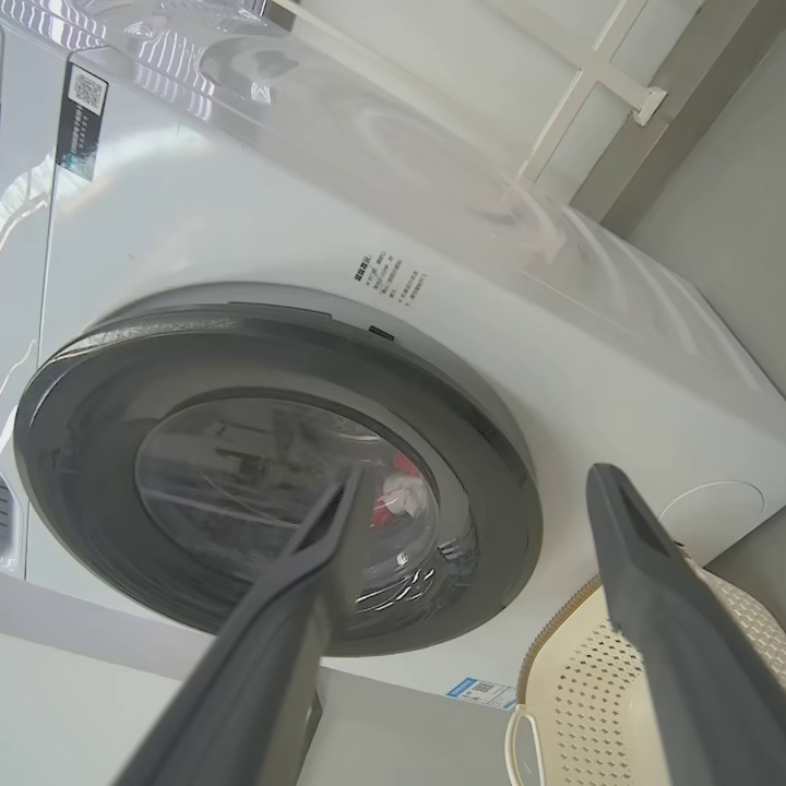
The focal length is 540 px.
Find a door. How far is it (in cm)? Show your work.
Location: (94, 437)
Edge pixels: (26, 429), (541, 523)
Size in pixels = sqrt((541 - 26)^2 + (523 - 429)^2) = 524 px
True size: about 43.6 cm
Distance from the camera = focal length * true size / size in pixels = 540 * 43.6 / 524 = 44.9 cm
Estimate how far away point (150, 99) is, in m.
0.321
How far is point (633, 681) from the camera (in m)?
0.600
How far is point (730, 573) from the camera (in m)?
0.579
